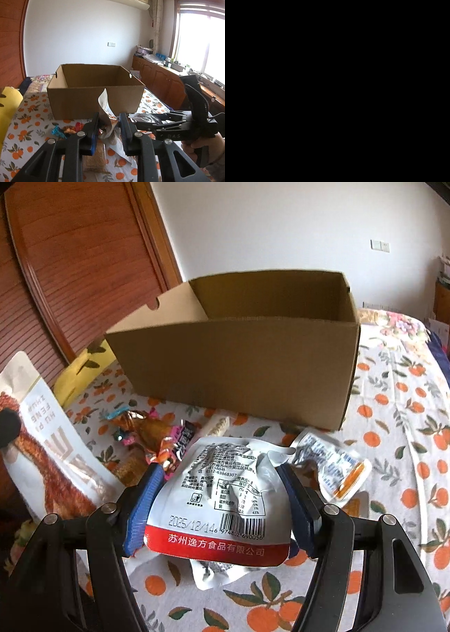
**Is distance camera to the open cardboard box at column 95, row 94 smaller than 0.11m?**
No.

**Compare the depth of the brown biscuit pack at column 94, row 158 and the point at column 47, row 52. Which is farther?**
The point at column 47, row 52 is further.

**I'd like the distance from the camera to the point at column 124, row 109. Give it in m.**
About 0.345m from the camera.

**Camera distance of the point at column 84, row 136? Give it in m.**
Close to 0.074m.

